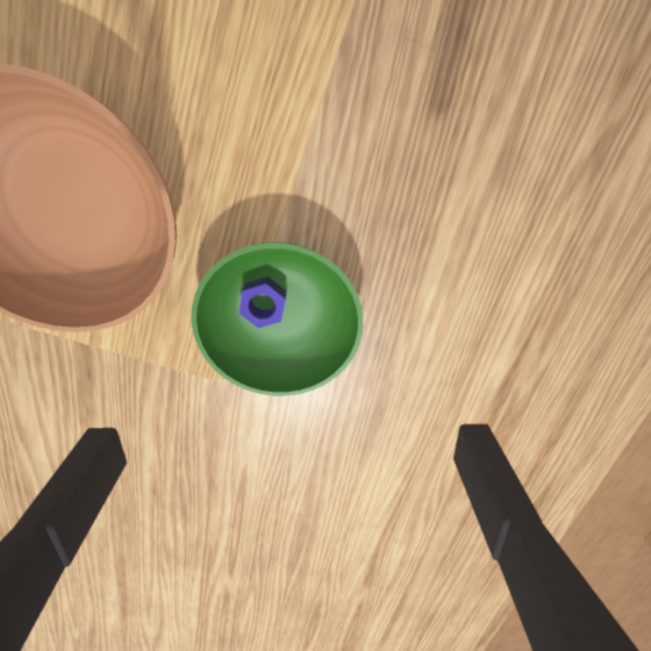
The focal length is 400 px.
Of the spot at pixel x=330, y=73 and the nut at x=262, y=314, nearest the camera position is the spot at pixel x=330, y=73.
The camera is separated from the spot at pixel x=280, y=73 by 0.198 meters.
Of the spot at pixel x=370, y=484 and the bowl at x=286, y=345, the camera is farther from the spot at pixel x=370, y=484.
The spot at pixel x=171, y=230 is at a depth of 0.193 meters.
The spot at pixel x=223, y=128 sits 0.208 meters from the camera.
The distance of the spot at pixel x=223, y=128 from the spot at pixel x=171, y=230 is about 0.063 meters.
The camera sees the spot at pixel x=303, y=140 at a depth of 0.211 meters.
